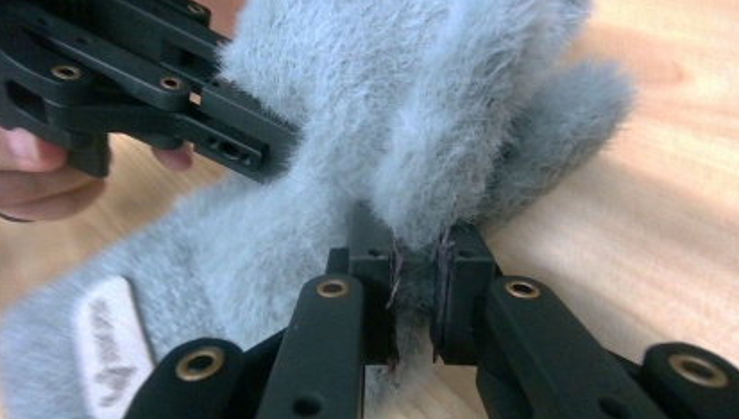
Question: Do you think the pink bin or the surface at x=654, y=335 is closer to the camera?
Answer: no pink bin in this image

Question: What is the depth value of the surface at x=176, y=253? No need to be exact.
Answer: 189 mm

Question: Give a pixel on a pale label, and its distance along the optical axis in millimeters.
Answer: x=113, y=350, 174 mm

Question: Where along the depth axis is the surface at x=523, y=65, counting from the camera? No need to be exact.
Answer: 78 mm

